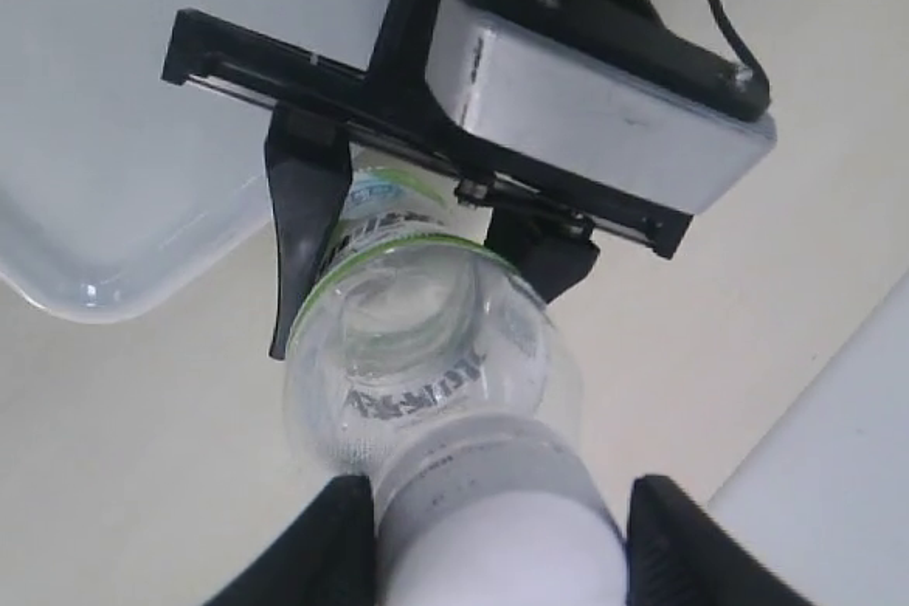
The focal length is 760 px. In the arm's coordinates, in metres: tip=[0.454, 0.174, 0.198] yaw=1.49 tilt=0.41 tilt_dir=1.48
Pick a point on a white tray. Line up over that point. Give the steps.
White tray: at (132, 180)
Going straight down, the gripper lands at: (414, 414)
Offset right in the image ≈ -0.049 m
Offset up in the image ≈ 0.017 m
Image right, in the arm's axes = (cos(yaw), sin(yaw)) = (cos(1.49), sin(1.49)) = (0.081, 0.997)
Image up, in the arm's axes = (-sin(yaw), cos(yaw)) = (-0.997, 0.081)
Move = offset right * image right + offset up * image up = -0.049 * (0.081, 0.997) + 0.017 * (-0.997, 0.081) = (-0.021, -0.047) m
New position = tip + move = (0.454, 0.174) + (-0.021, -0.047) = (0.433, 0.127) m
Distance to move = sqrt((-0.021)^2 + (-0.047)^2) = 0.051 m
Already lined up (within 0.02 m)? 0.051 >= 0.02, so no
